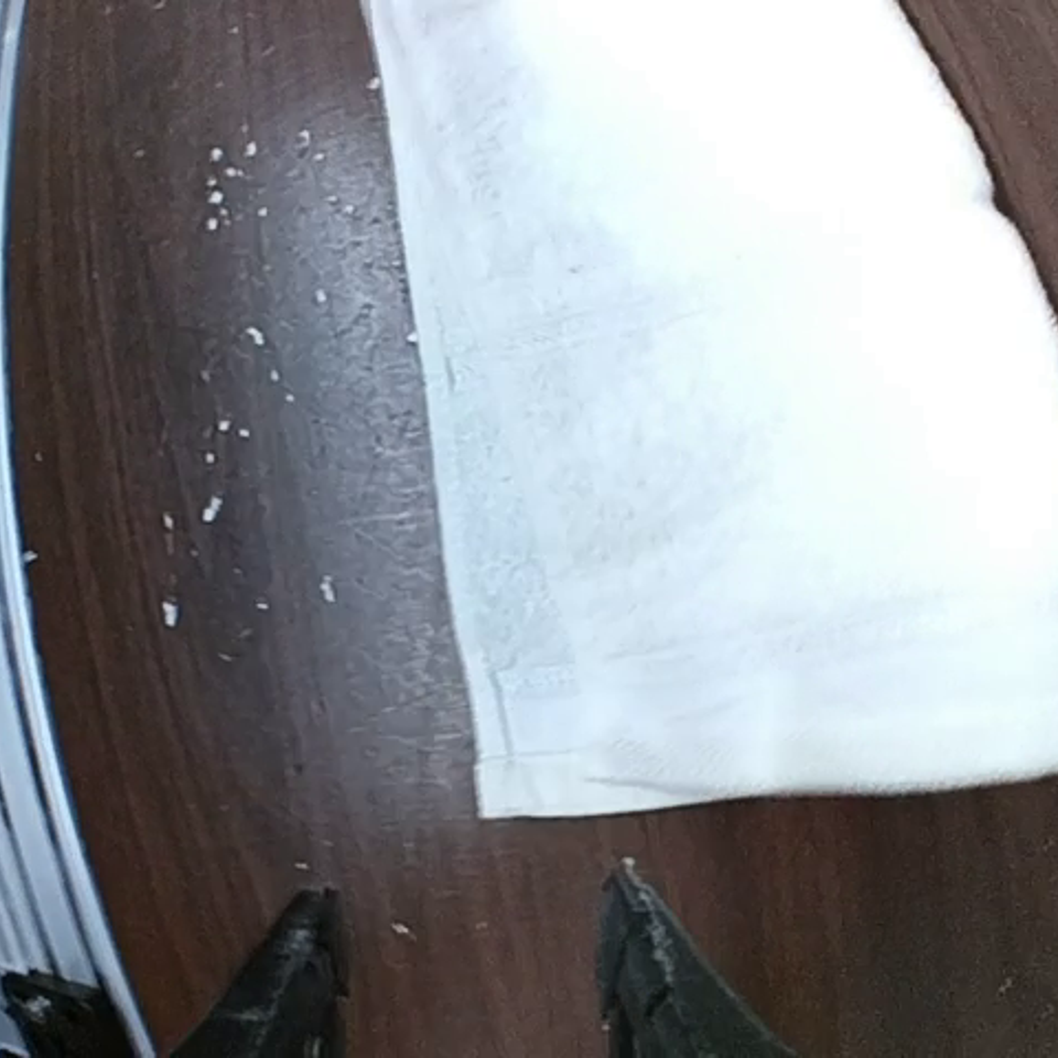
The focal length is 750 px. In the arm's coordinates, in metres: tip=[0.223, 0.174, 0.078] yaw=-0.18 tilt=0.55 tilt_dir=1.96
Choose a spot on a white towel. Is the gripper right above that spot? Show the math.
White towel: pixel (772, 519)
Where the gripper would land: (572, 785)
Error right in the image: about 0.043 m
Error up in the image: about 0.057 m
Image right, in the arm's axes = (cos(yaw), sin(yaw)) = (cos(-0.18), sin(-0.18)) = (0.984, -0.179)
Image up, in the arm's axes = (-sin(yaw), cos(yaw)) = (0.179, 0.984)
Move = error right * image right + error up * image up = 0.043 * (0.984, -0.179) + 0.057 * (0.179, 0.984) = (0.053, 0.048) m
New position = tip + move = (0.223, 0.174) + (0.053, 0.048) = (0.276, 0.222) m
Length of the move = sqrt(0.053^2 + 0.048^2) = 0.072 m
Lined up (within 0.02 m)? 0.072 >= 0.02, so no
